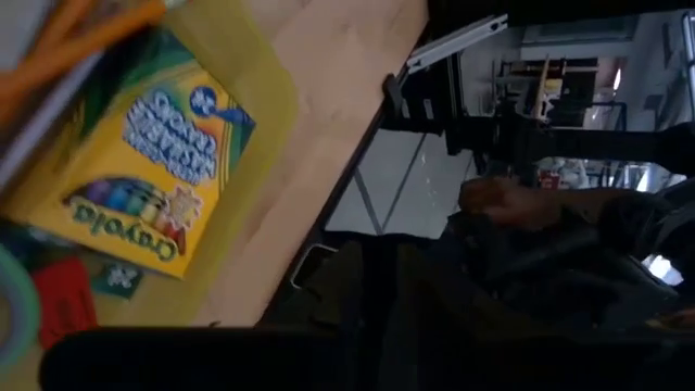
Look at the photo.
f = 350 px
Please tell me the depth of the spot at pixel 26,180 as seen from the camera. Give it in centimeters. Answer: Around 13.1 cm.
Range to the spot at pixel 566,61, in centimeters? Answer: About 360.7 cm.
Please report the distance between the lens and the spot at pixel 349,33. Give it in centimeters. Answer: The camera is 33.1 cm from the spot at pixel 349,33.
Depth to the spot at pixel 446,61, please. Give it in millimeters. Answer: 539 mm, roughly.
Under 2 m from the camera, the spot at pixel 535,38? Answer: no
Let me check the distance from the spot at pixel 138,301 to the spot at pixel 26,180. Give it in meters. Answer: Just about 0.082 m.
